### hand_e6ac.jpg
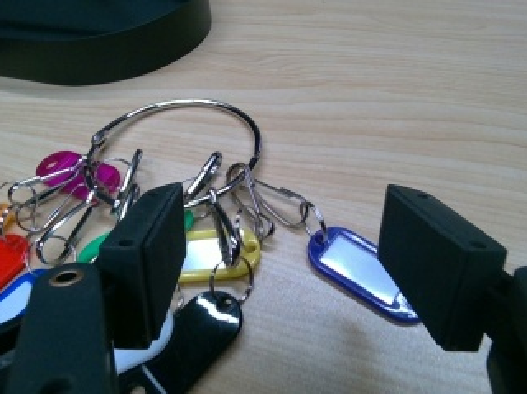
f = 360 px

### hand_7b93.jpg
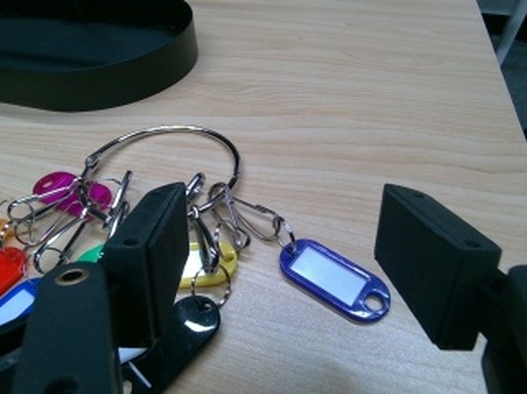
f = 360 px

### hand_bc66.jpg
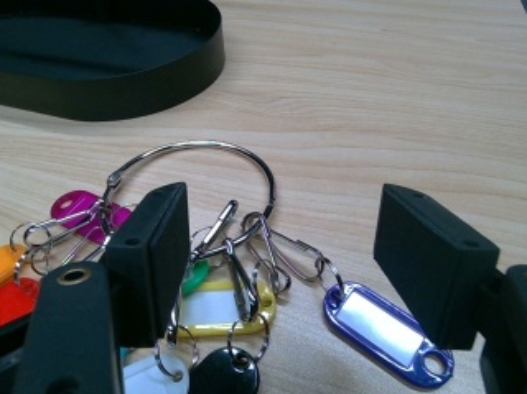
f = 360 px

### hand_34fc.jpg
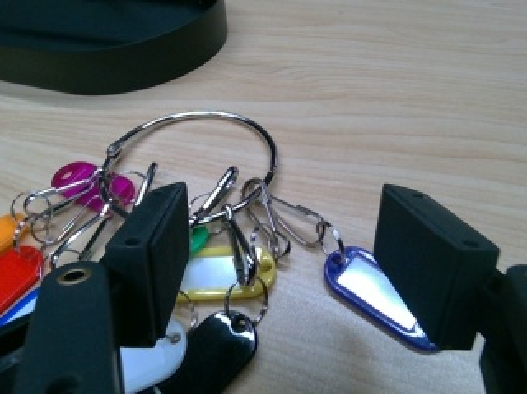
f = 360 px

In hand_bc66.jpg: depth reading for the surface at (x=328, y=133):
215 mm
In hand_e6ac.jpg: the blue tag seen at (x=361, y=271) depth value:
129 mm
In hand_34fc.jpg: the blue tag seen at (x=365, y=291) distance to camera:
127 mm
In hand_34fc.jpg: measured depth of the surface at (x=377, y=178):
167 mm
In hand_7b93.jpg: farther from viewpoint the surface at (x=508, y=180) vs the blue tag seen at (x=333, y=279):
the surface at (x=508, y=180)
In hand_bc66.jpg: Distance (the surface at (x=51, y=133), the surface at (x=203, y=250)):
147 mm
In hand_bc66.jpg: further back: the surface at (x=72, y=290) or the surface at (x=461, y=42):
the surface at (x=461, y=42)
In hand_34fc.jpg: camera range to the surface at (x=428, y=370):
112 mm
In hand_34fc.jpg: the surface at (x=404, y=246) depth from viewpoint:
88 mm
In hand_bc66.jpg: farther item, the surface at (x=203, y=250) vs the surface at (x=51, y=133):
the surface at (x=51, y=133)
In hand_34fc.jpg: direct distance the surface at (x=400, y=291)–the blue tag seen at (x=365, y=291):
37 mm
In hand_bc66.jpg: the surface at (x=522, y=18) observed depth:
325 mm
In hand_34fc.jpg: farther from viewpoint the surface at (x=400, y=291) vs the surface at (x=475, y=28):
the surface at (x=475, y=28)
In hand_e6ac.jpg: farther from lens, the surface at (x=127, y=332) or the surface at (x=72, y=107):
the surface at (x=72, y=107)
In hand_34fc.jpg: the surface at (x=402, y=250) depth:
90 mm
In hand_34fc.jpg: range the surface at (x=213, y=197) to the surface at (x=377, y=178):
77 mm
